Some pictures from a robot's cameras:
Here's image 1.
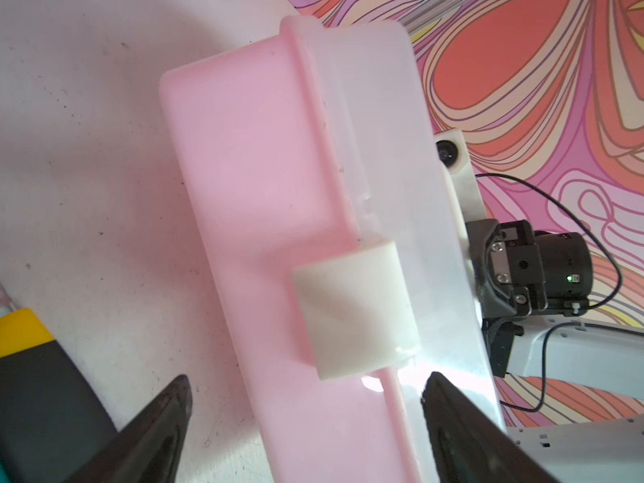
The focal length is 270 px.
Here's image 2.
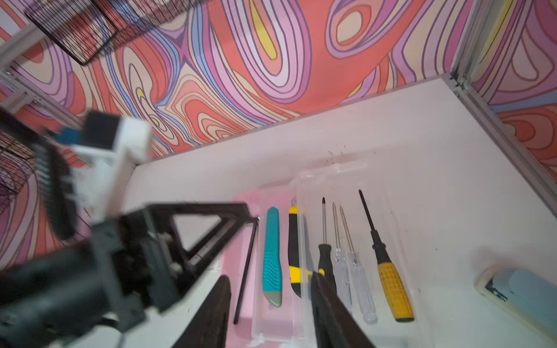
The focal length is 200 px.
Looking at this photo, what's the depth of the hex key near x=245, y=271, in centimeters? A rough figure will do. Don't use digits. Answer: Forty-two centimetres
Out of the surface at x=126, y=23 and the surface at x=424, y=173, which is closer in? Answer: The surface at x=424, y=173
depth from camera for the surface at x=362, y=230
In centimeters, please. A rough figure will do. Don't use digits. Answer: Twenty-eight centimetres
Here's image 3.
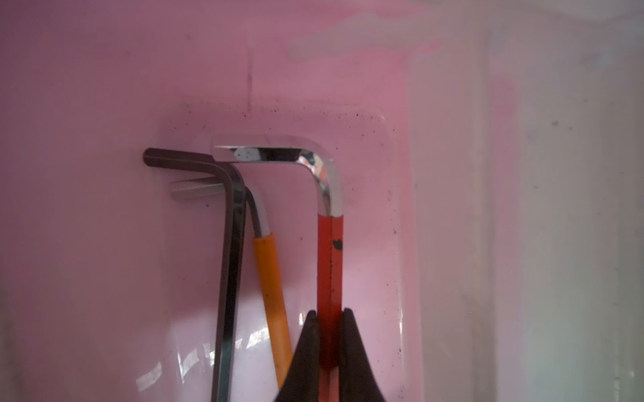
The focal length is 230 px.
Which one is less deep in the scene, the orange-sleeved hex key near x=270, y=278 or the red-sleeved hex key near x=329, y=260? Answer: The red-sleeved hex key
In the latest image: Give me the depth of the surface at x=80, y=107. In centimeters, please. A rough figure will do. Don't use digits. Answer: Ten centimetres
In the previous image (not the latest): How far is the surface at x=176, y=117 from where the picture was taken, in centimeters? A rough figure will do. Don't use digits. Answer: Seventy centimetres
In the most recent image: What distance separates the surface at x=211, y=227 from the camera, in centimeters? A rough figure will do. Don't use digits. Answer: Twelve centimetres
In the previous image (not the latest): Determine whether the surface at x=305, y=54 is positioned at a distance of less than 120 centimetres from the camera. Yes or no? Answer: Yes
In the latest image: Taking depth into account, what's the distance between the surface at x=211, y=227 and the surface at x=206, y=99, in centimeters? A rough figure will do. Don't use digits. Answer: Six centimetres
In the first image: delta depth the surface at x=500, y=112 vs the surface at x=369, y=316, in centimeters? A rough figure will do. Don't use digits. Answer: Forty-nine centimetres
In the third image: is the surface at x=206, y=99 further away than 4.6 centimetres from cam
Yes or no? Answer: Yes
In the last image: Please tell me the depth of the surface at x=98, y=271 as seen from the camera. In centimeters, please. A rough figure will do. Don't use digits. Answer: Ten centimetres
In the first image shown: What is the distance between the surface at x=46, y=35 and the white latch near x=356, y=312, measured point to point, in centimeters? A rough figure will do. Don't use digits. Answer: Twenty-three centimetres
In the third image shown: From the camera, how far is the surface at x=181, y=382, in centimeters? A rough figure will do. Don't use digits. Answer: Twelve centimetres
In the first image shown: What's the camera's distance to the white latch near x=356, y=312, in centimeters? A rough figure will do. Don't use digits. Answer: Twelve centimetres
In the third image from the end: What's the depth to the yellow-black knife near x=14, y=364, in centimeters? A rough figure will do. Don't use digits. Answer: Eleven centimetres
